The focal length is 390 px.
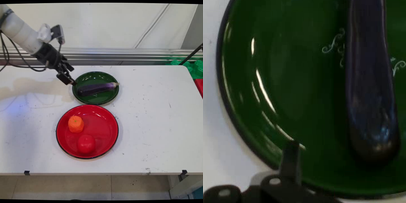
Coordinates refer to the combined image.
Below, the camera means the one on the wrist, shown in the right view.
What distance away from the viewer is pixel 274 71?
0.327 m

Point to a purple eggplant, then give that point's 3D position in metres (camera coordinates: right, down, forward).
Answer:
(369, 71), at (0.049, -0.023, 0.289)

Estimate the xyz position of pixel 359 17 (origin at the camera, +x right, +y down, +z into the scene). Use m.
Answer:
(0.043, -0.066, 0.301)

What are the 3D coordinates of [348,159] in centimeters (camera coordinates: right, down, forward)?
(3.4, 4.4, 30.2)

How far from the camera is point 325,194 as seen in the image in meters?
0.276

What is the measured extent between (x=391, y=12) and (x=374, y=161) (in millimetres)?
133

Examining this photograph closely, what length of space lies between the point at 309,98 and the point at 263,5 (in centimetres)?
9.1

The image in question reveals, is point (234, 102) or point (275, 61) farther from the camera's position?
point (275, 61)

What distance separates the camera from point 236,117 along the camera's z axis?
0.958 ft

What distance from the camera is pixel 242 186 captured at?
12.20 inches

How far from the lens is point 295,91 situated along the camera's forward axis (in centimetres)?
32.2

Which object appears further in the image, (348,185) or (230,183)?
(230,183)

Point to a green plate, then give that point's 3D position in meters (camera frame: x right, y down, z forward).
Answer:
(282, 76), at (-0.019, -0.021, 0.325)

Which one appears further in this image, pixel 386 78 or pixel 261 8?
pixel 261 8

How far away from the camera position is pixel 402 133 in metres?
0.306

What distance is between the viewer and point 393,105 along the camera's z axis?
283mm

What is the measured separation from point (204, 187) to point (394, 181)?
5.73 inches

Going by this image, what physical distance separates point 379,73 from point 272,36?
0.101 m

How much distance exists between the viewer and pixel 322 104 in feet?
1.040
